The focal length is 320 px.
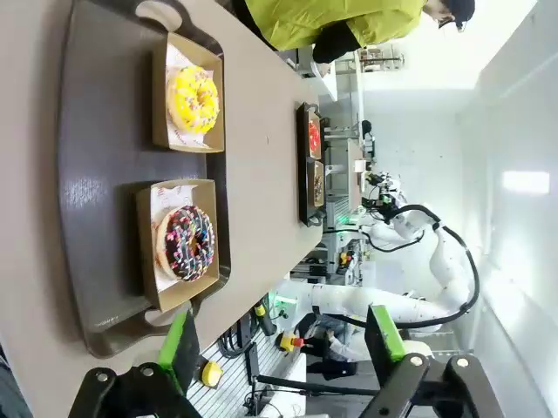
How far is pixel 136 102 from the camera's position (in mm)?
323

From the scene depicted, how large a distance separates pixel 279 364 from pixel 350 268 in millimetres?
1852

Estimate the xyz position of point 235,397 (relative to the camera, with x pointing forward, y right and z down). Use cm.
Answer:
(84.8, -13.0, 56.4)

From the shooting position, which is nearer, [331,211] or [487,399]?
[487,399]

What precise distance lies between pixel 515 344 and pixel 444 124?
329.3 centimetres

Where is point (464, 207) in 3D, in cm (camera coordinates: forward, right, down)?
(430.6, 287.4, -8.9)

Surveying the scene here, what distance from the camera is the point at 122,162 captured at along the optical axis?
309mm

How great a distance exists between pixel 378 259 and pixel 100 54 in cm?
303.0

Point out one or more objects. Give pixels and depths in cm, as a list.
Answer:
- yellow donut (193, 97): 36.3 cm
- sprinkled donut (185, 243): 35.9 cm

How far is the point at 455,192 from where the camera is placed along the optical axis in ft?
14.345

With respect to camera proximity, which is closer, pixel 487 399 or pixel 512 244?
pixel 487 399

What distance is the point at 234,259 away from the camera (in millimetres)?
559

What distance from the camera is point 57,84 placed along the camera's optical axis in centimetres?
22.2

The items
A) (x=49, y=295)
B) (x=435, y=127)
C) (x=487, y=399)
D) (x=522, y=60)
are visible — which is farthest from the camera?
(x=435, y=127)

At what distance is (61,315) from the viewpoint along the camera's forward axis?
0.760 feet

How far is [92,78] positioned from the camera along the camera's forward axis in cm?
26.0

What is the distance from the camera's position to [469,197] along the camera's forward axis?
161.06 inches

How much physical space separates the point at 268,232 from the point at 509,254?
10.802 feet
